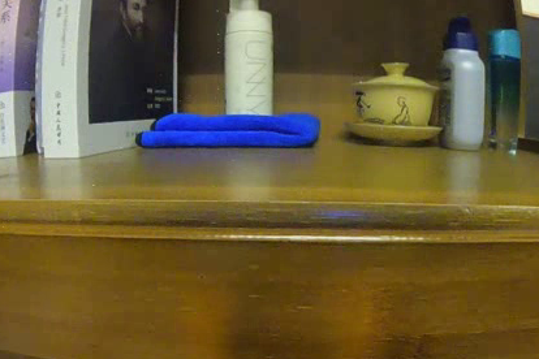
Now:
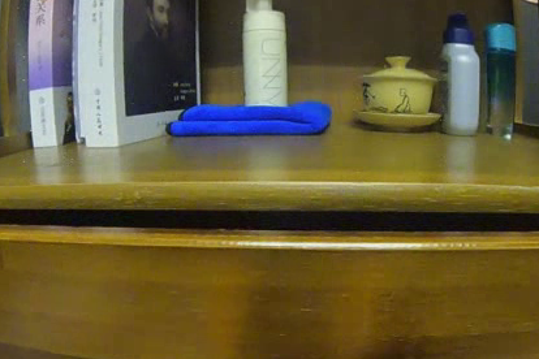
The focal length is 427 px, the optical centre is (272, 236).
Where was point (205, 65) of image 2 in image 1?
[183, 72]
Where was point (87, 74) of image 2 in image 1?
[48, 75]
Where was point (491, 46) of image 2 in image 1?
[495, 53]
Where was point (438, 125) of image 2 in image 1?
[438, 139]
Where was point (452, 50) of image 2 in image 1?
[455, 56]
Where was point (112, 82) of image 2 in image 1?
[75, 84]
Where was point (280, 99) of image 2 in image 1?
[265, 108]
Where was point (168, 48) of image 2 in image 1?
[142, 51]
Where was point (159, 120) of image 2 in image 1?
[129, 129]
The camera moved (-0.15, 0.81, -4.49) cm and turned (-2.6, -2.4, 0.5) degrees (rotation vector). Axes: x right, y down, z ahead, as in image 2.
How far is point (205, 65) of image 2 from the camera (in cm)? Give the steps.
Match in image 1: (183, 72)
Lens distortion: too large to triangulate
Depth ≈ 49.0 cm
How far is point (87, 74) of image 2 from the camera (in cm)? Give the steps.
Match in image 1: (48, 75)
Lens distortion: too large to triangulate
Depth ≈ 30.7 cm
